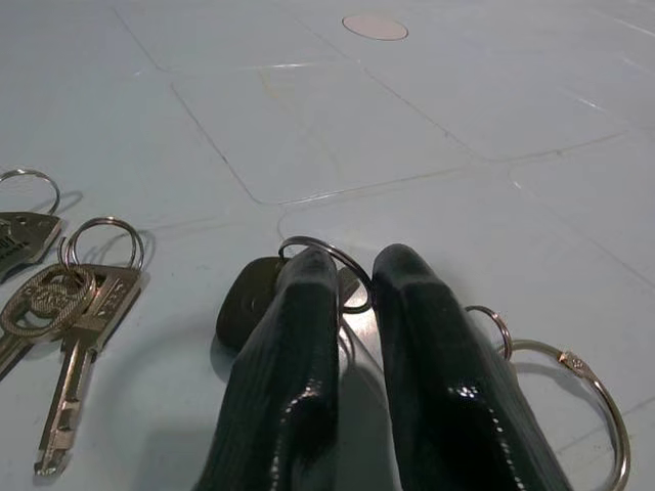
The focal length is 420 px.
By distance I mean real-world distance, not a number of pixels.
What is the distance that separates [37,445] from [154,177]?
0.316ft

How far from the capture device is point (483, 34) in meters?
0.321

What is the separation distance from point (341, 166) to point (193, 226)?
6.9 centimetres

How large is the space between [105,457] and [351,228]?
99mm

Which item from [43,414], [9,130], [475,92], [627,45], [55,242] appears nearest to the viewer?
[43,414]

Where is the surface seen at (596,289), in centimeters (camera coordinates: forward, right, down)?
(14.5, 9.5, 1.8)

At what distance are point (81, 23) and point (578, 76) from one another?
32.7cm

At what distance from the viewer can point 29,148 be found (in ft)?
0.523

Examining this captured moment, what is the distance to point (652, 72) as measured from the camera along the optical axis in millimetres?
309

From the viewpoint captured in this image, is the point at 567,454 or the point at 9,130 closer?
the point at 567,454

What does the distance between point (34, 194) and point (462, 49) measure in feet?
0.909

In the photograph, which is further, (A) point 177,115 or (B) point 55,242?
(A) point 177,115

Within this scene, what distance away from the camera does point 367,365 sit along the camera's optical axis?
114 millimetres

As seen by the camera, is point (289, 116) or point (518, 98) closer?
point (289, 116)

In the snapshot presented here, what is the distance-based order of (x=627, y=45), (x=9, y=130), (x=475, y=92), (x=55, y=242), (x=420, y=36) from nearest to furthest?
(x=55, y=242) < (x=9, y=130) < (x=475, y=92) < (x=420, y=36) < (x=627, y=45)

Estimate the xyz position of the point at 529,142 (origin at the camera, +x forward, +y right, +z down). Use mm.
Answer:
(212, 104, -50)

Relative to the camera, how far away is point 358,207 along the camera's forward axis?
160 millimetres

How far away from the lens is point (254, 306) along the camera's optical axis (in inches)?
4.50

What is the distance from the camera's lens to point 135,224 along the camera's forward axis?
0.139 metres

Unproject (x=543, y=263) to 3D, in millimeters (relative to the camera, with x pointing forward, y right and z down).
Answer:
(151, 80, 9)

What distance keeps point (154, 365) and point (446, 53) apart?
27.2 cm

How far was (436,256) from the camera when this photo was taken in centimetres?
14.6

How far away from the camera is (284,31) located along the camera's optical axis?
27.7 cm
